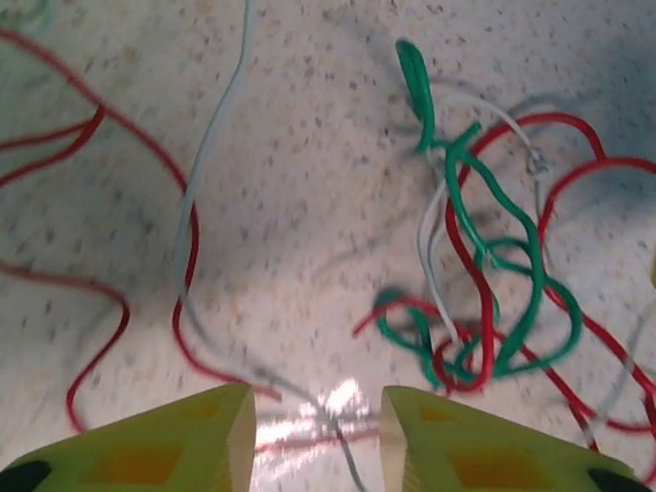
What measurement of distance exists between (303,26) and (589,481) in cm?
13.1

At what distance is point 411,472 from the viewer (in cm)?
7.1

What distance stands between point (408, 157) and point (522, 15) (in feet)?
0.215

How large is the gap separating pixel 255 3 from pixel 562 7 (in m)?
0.109

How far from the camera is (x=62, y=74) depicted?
0.129 metres

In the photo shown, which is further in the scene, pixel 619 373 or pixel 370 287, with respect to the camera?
pixel 619 373

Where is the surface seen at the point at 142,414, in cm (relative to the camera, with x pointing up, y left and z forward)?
(-2.5, 2.8, 7.8)

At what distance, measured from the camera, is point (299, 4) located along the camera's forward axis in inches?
5.84

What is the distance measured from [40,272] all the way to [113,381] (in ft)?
0.113

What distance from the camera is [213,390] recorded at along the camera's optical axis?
8.7 centimetres

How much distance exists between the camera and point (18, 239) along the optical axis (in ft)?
0.422

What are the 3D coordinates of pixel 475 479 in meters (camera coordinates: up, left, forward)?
(-0.033, -0.021, 0.075)

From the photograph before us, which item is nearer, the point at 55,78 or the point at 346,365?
the point at 55,78

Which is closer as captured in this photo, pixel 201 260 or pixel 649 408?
pixel 201 260

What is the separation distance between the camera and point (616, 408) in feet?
0.655

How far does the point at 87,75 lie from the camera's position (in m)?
0.131

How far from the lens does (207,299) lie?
0.146 meters
